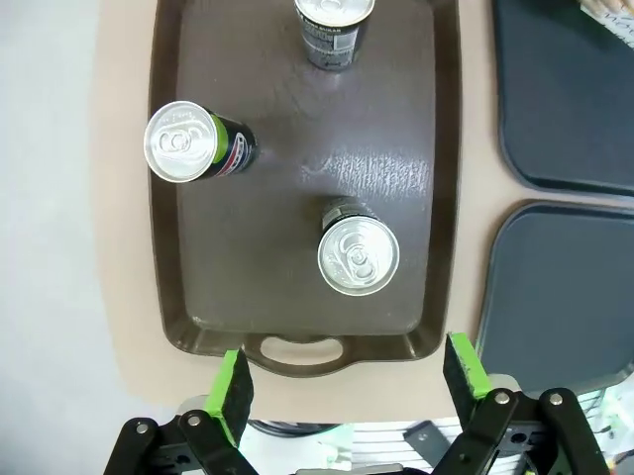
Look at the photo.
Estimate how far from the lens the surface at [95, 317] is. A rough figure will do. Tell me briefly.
The depth is 15 inches.

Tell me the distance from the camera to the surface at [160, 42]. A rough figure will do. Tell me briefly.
About 11 inches.

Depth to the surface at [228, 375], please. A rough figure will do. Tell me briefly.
Roughly 4 inches.

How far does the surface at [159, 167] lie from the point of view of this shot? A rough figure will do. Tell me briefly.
It's 8 inches away.

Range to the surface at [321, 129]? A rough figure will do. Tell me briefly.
Looks like 12 inches.

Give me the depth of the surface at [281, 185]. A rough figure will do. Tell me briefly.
About 13 inches from the camera.

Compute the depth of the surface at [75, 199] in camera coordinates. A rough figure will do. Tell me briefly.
13 inches, roughly.

